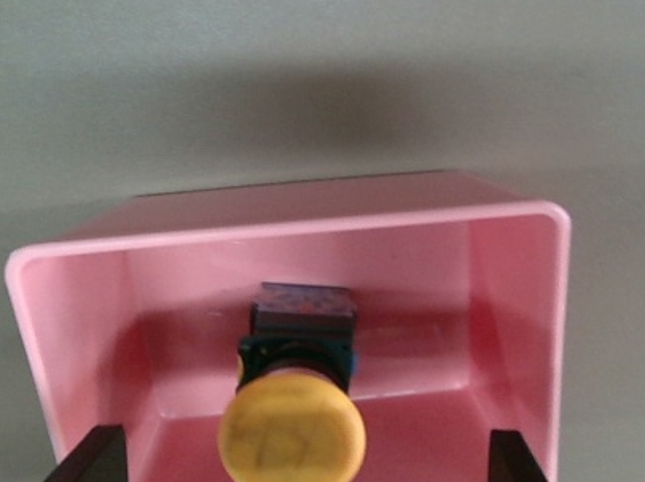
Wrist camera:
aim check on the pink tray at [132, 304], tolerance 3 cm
no
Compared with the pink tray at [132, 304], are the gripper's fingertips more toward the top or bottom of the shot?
bottom
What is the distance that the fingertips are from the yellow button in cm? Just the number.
0.8
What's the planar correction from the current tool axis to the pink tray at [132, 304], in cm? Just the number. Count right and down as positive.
[-7.0, -2.1]
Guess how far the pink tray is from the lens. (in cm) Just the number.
22.7
